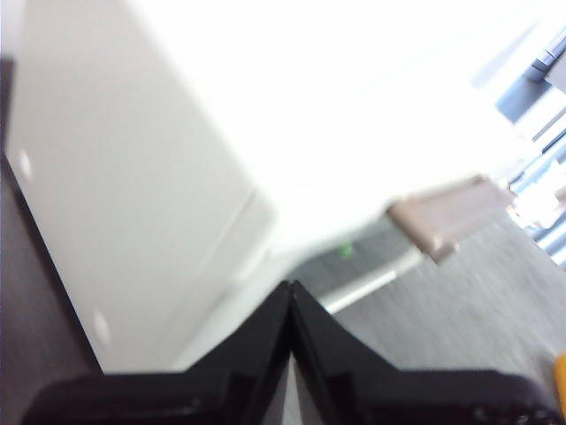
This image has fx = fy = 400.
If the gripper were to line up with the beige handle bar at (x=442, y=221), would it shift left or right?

right

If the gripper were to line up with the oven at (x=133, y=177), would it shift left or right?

left

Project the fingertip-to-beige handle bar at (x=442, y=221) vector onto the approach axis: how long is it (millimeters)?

71

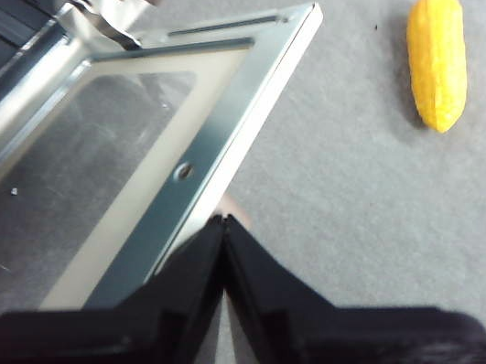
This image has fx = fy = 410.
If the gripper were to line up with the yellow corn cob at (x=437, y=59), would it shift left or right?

right

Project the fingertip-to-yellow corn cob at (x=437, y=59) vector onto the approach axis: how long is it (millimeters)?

245

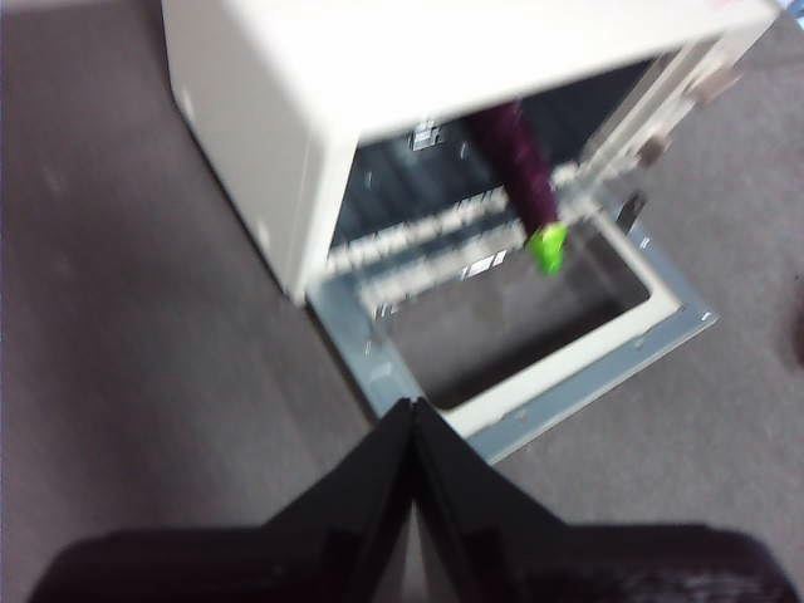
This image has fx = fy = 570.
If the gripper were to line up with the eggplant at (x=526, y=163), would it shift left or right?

right

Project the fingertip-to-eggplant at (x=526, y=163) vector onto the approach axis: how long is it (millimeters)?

295

